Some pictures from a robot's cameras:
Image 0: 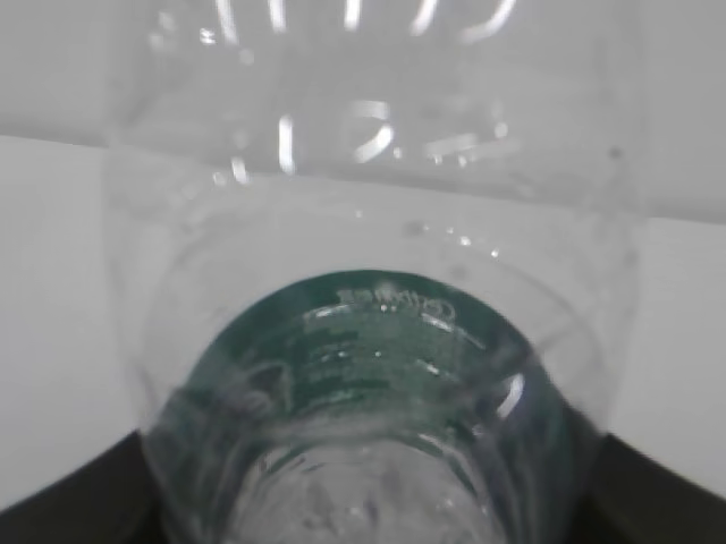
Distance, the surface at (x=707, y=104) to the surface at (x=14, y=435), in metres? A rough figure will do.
0.36

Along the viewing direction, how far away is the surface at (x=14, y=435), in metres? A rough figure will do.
0.20

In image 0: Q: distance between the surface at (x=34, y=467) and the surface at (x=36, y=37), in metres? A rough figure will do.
0.32

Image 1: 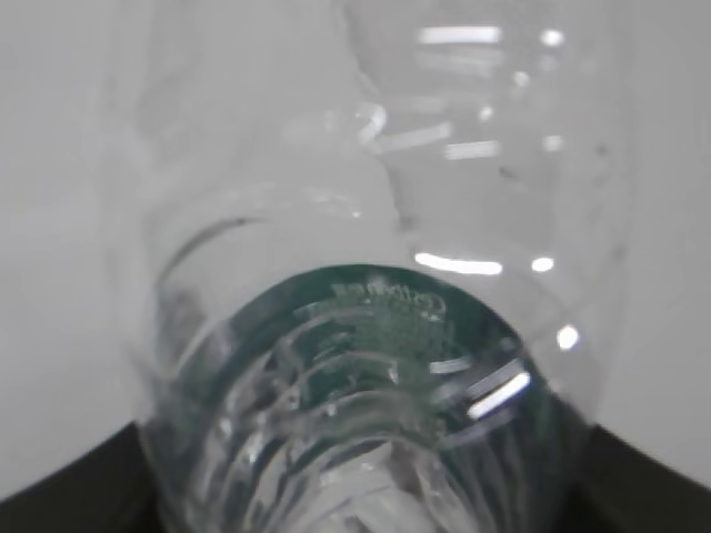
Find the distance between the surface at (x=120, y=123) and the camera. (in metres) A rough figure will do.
0.32

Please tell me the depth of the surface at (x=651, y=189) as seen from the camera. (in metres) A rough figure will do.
0.34

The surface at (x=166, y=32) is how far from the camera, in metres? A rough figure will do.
0.34

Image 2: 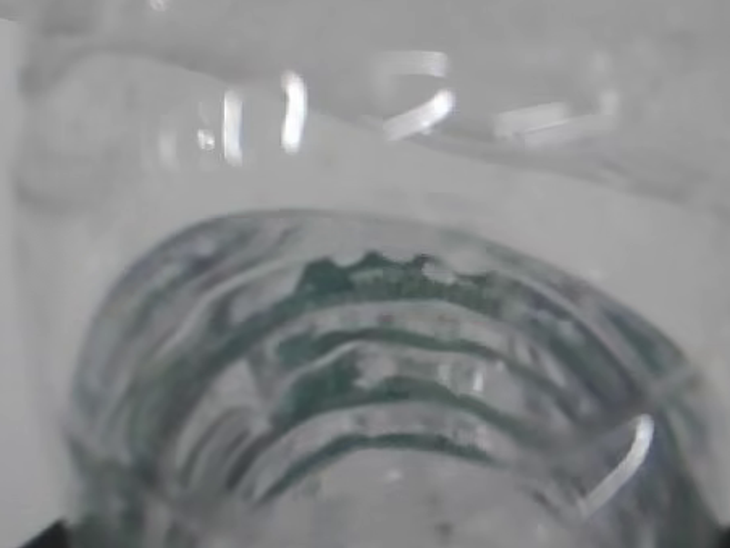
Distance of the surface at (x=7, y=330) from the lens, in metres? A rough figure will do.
0.29

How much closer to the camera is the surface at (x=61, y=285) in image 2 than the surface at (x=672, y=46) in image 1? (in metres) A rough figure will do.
0.05

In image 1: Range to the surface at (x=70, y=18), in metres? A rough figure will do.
0.31

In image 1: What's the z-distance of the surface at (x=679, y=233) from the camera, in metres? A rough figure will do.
0.33

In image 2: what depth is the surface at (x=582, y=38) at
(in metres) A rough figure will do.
0.39

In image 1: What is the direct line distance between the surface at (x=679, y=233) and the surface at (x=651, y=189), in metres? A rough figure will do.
0.03

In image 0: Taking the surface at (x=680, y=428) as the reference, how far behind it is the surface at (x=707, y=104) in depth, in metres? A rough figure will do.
0.11

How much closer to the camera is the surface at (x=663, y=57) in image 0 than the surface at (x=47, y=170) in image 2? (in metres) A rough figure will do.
0.07

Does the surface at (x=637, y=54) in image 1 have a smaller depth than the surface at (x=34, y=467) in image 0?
No.

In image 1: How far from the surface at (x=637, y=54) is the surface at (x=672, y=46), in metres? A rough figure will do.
0.02

